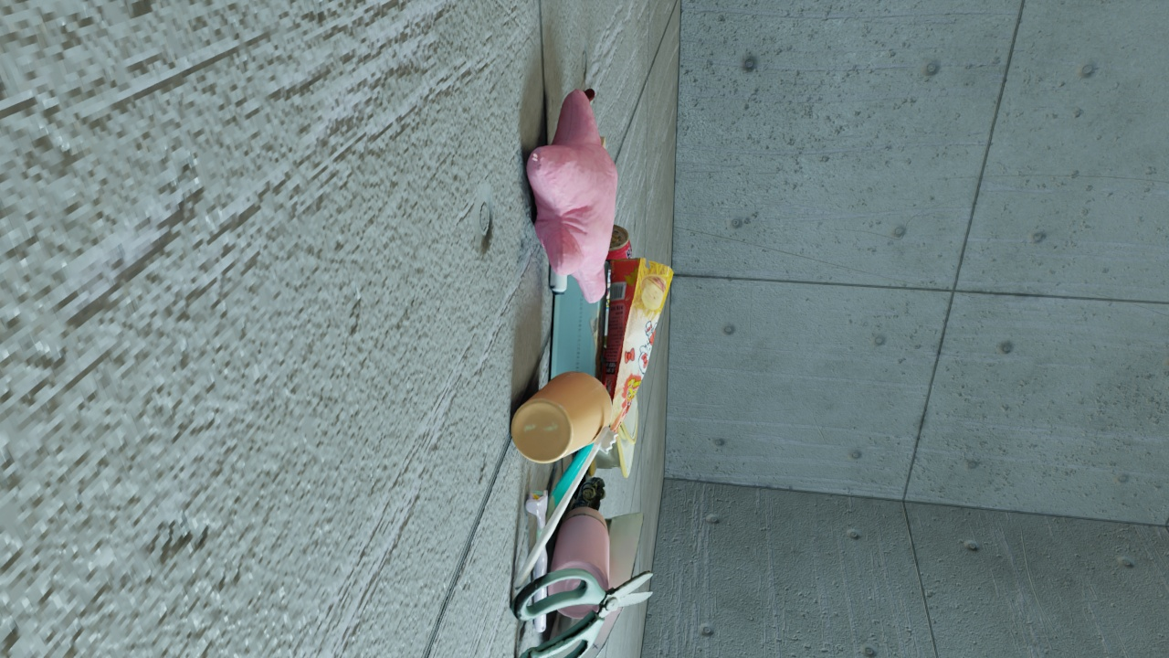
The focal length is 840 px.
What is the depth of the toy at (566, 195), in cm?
78.8
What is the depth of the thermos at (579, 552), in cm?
97.6
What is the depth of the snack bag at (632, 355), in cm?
95.1
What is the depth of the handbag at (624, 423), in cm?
117.4
